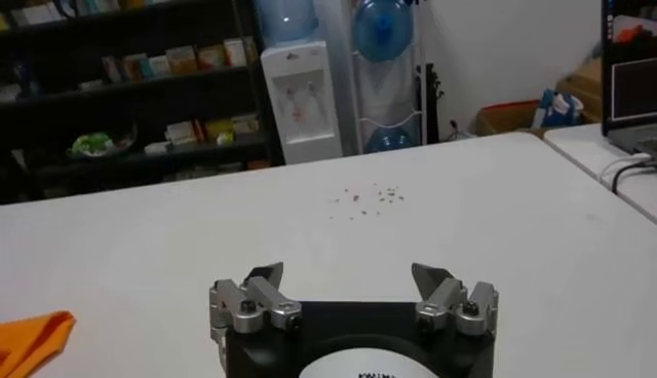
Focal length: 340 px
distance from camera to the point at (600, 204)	1.4 feet
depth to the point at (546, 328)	1.0 feet
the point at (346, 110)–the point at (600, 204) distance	5.5 feet
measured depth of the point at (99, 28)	5.8 feet
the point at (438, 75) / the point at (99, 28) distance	6.1 feet
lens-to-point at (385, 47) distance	4.7 feet
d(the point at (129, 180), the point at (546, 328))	7.7 feet
